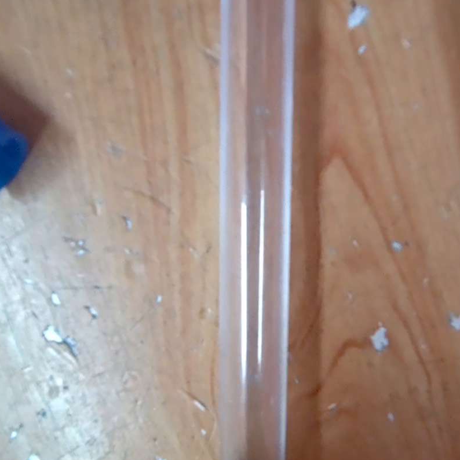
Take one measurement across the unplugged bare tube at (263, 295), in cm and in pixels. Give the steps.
True size ≈ 1.6 cm
Edge pixels: (219, 295), (288, 296)
Size in pixels = √((288 - 219)² + (296 - 295)²) = 69 px
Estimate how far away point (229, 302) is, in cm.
9.0
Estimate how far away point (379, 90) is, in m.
0.083
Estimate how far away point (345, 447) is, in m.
0.100
